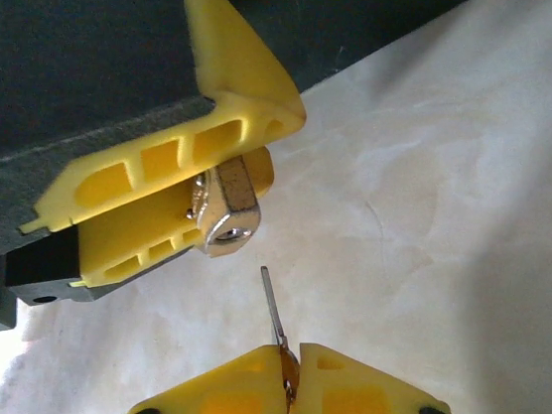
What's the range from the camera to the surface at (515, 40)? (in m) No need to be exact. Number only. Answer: 0.10
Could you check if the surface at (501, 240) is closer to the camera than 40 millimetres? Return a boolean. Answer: False
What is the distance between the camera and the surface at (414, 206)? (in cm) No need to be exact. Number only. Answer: 11
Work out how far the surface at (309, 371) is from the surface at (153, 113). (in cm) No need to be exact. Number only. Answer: 6
